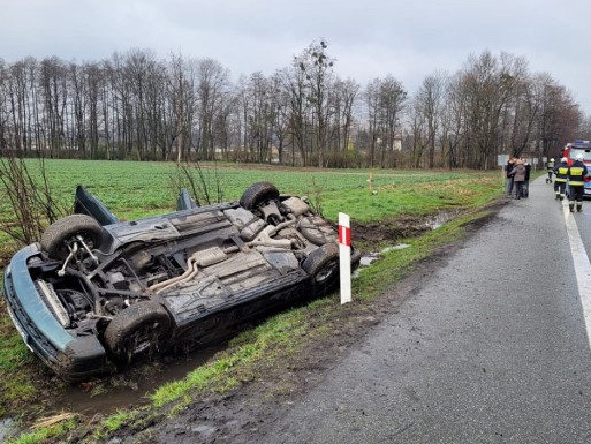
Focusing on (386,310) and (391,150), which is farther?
(391,150)

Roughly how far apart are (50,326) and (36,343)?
194 millimetres

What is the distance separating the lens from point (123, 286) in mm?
5154

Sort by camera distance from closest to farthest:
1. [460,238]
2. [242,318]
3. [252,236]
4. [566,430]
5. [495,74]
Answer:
1. [566,430]
2. [242,318]
3. [252,236]
4. [460,238]
5. [495,74]

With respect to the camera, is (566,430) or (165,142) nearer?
(566,430)

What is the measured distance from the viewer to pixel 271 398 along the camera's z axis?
10.0 feet

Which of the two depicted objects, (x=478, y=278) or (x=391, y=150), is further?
(x=391, y=150)

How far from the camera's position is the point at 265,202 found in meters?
7.38

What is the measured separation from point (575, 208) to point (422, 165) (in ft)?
167

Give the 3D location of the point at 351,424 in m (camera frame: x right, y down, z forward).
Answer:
(0.32, 1.14, 2.65)

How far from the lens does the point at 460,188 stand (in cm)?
2517

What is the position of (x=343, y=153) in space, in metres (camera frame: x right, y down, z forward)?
(5.92, -8.29, 57.97)

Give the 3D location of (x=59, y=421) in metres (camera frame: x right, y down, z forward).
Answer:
(-1.86, 1.57, 3.81)

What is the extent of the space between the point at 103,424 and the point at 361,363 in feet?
5.88

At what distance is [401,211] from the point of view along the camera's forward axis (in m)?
15.4

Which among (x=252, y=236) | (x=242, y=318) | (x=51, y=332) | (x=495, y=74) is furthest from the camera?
(x=495, y=74)

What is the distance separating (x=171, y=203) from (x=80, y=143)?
5593 cm

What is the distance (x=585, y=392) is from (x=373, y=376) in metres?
1.33

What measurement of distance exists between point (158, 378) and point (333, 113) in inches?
2209

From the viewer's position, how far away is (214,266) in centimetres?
559

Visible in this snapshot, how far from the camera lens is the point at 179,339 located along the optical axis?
15.4ft

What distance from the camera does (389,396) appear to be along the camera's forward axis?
2.95 meters

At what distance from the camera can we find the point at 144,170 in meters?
38.5
